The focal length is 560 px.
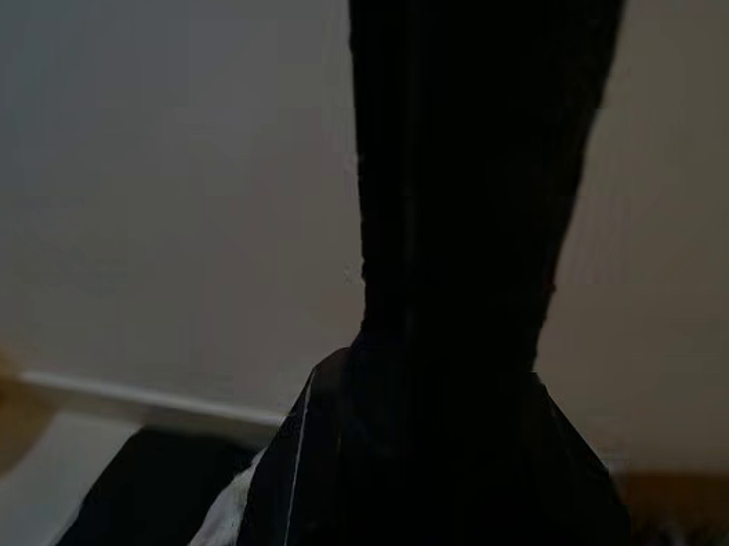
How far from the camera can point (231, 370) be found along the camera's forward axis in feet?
2.858

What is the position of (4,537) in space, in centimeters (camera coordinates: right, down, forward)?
(-56.8, 41.7, 89.9)

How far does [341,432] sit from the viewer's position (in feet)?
0.241

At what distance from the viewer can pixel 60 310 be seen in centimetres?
90.1

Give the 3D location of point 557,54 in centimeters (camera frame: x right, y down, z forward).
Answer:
(2.3, -2.6, 6.5)

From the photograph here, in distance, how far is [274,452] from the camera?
7.3 centimetres

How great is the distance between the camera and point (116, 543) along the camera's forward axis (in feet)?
2.829

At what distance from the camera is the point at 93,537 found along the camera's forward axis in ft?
2.878

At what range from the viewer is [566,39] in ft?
0.212

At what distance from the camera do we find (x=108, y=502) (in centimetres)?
91.5

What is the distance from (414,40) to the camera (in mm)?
66
